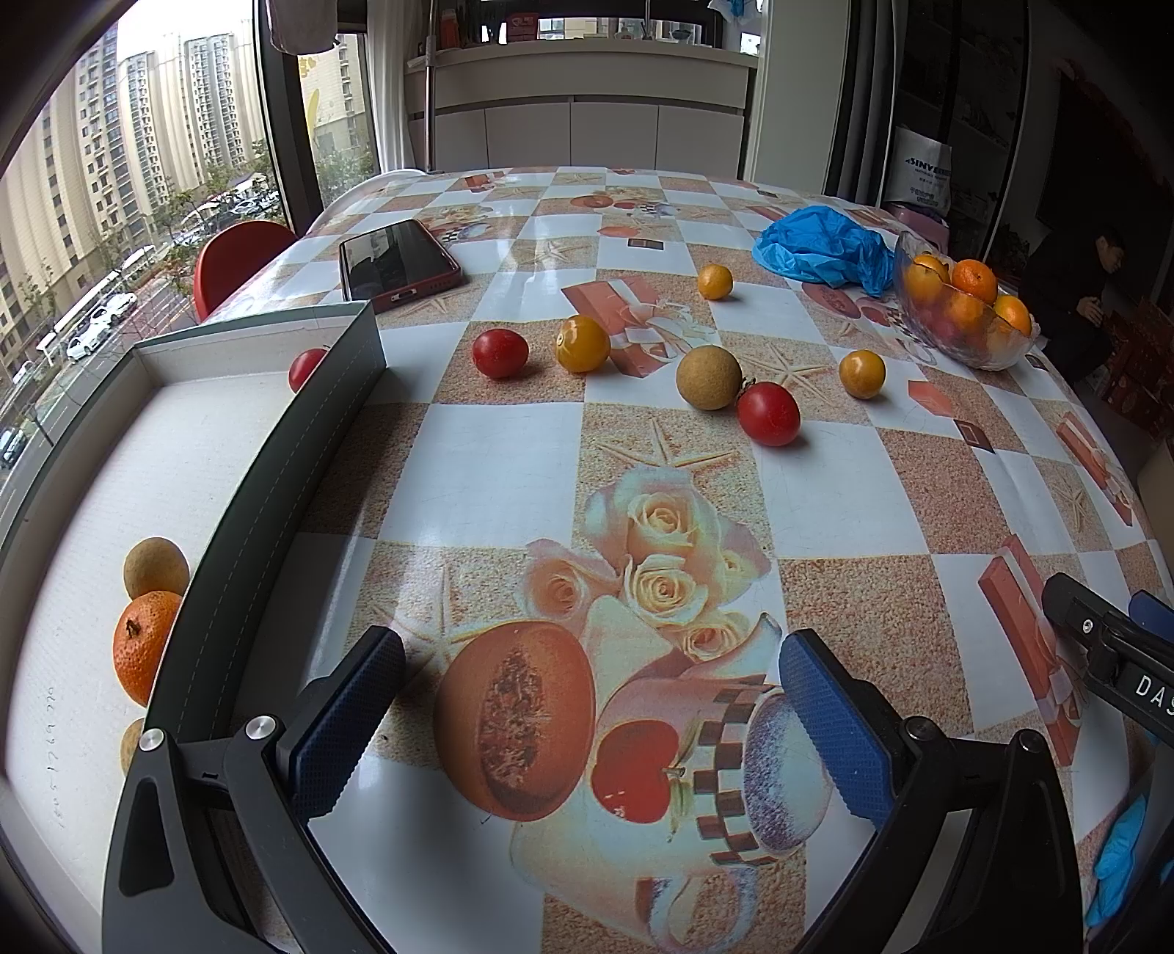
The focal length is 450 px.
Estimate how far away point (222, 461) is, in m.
0.147
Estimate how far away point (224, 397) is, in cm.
17.6
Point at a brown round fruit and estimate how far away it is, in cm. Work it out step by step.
Pixel: (706, 372)
Edges: (679, 362), (737, 392)
Size in the image = √((737 − 679)² + (392 − 362)²) = 65 px
Real size ≈ 2.4 cm
Distance from the camera = focal length × real size / size in the image = 450 × 2.4 / 65 = 16.6 cm
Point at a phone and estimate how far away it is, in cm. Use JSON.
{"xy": [397, 263], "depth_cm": 25.3}
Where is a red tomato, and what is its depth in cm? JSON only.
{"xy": [499, 349], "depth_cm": 16.9}
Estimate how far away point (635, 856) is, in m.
0.080
